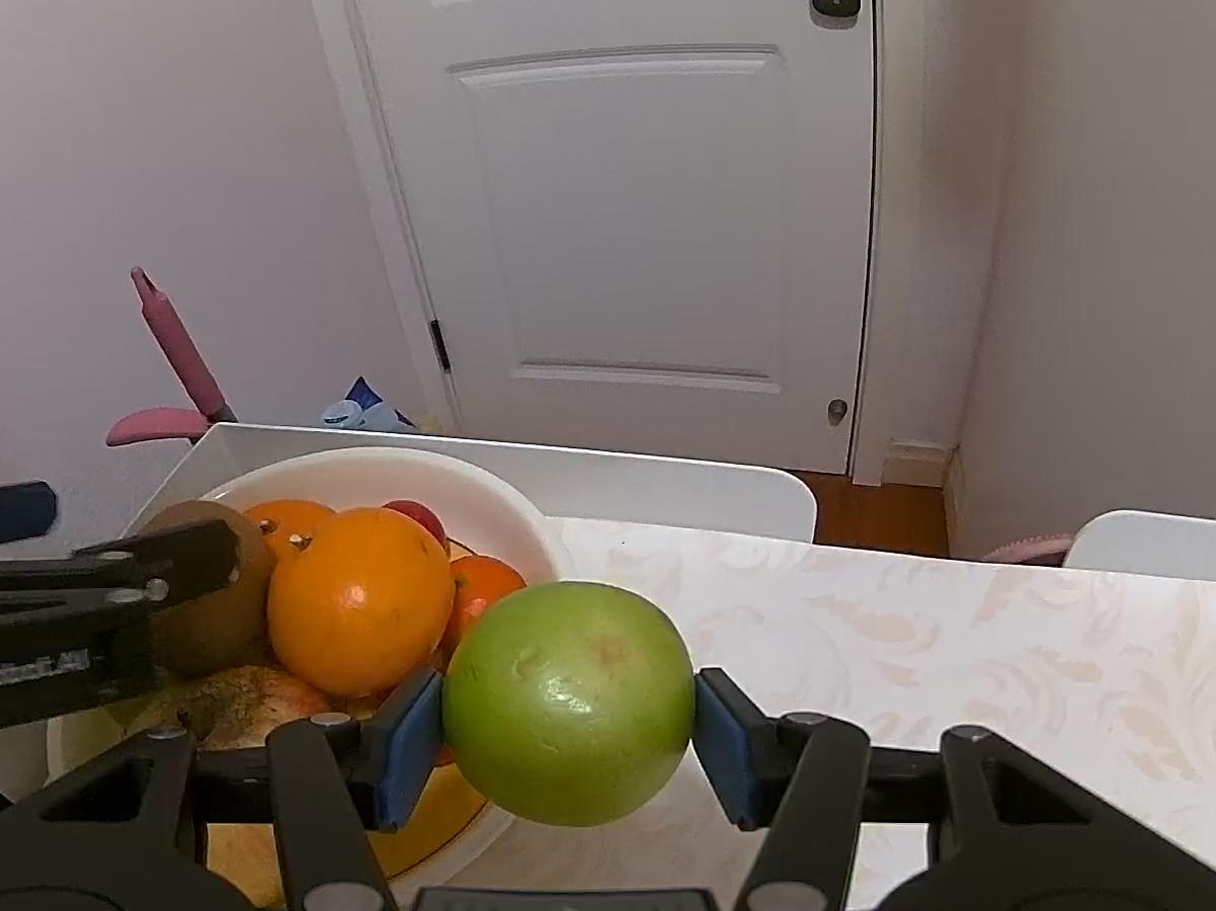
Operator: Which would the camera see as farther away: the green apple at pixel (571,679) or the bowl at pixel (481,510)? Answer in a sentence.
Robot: Of the green apple at pixel (571,679) and the bowl at pixel (481,510), the one with the larger depth is the bowl.
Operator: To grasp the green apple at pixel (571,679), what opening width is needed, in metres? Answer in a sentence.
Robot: To grasp the green apple at pixel (571,679), the gripper must open about 0.04 m.
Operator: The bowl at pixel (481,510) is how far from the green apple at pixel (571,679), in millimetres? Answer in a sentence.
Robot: Between the green apple at pixel (571,679) and the bowl at pixel (481,510), the distance is 173 mm.
